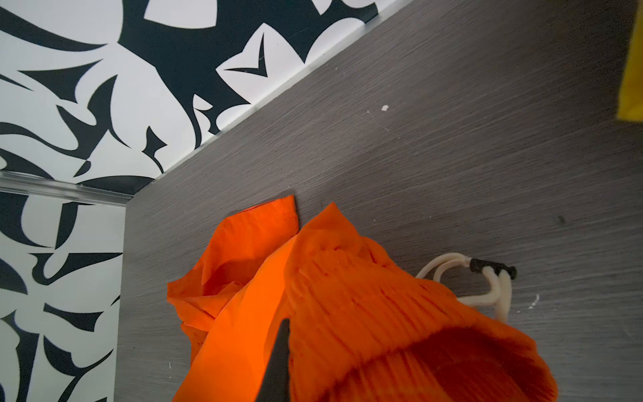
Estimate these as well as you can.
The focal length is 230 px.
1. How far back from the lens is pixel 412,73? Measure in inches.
9.8 inches
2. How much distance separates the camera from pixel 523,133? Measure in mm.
188 millimeters
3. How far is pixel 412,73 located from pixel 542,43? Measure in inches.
4.0 inches
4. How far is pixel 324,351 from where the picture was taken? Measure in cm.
6.3 centimeters
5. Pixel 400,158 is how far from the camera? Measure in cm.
24.1 centimeters
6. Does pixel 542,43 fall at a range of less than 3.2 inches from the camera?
no
